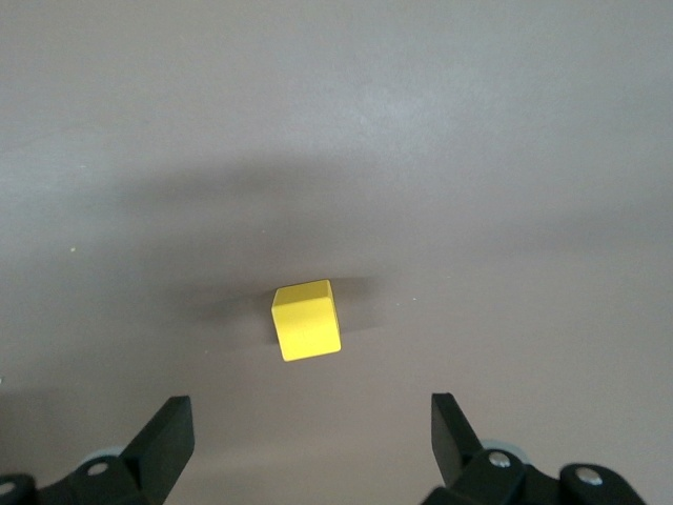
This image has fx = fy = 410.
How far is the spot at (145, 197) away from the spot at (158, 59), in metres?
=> 0.116
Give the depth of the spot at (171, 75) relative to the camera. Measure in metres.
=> 0.337
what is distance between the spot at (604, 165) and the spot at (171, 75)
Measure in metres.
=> 0.390
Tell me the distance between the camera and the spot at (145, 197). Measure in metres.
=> 0.359
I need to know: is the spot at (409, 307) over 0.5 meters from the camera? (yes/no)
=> no
